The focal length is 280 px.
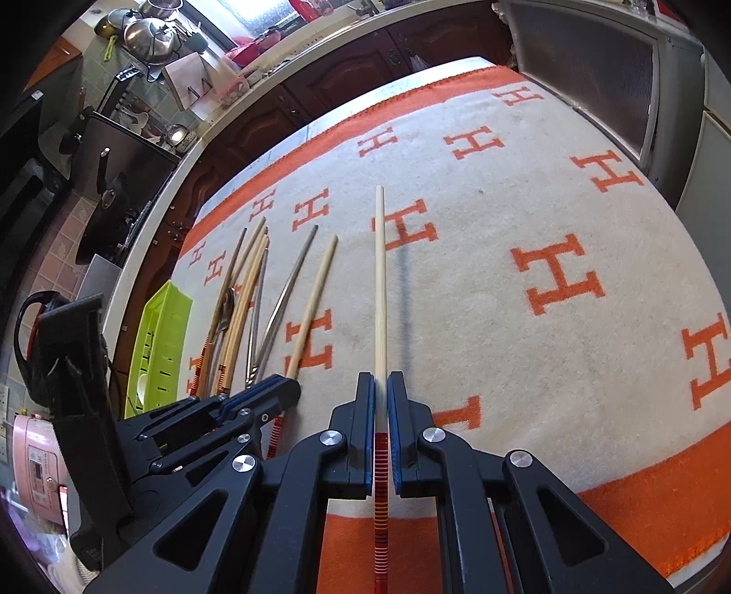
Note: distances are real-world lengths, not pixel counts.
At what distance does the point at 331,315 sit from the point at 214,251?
0.29 metres

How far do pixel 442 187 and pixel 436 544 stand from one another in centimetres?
24.3

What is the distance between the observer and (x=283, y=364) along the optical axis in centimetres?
20.7

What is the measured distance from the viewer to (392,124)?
0.28 metres

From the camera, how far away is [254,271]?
10.78 inches

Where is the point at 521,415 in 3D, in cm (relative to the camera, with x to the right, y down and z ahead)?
(7.1, 5.0, 12.0)

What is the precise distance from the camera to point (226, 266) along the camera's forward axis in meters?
0.33

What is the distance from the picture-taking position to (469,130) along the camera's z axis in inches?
8.55

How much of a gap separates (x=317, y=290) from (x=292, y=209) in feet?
0.45

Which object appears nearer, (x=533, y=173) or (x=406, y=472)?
(x=406, y=472)

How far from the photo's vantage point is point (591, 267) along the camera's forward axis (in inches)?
5.02

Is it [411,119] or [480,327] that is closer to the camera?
[480,327]

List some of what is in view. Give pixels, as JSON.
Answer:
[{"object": "counter", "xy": [309, 54]}]

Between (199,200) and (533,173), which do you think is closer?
(533,173)

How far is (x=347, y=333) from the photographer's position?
0.19m

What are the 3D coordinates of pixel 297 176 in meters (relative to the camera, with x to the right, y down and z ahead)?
(-0.107, -0.181, 0.327)

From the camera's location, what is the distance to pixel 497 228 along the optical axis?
0.17 meters

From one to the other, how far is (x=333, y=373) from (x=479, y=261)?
0.389 ft
